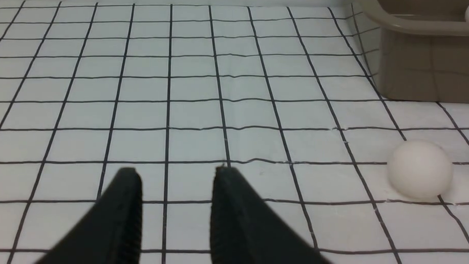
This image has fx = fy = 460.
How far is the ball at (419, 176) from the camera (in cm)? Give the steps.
Physical span ≈ 4.2 cm
Opposite edges: (419, 140), (419, 199)
Span in the image = 199 − 140 = 59 px
Depth = focal length × physical span / span in the image = 460 × 4.2 / 59 = 32.7 cm
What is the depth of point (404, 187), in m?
0.325
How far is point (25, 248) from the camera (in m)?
0.287
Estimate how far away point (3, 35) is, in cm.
50.4
